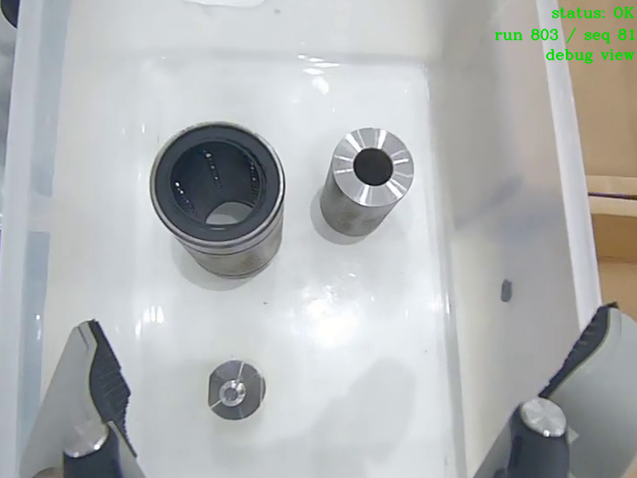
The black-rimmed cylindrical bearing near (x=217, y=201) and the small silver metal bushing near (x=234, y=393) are 10.5 cm apart.
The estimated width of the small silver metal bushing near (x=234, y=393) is 2.5 cm.
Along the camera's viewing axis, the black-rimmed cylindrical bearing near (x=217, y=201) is 22.1 cm out.
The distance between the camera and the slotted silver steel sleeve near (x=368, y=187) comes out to 18.8 cm.
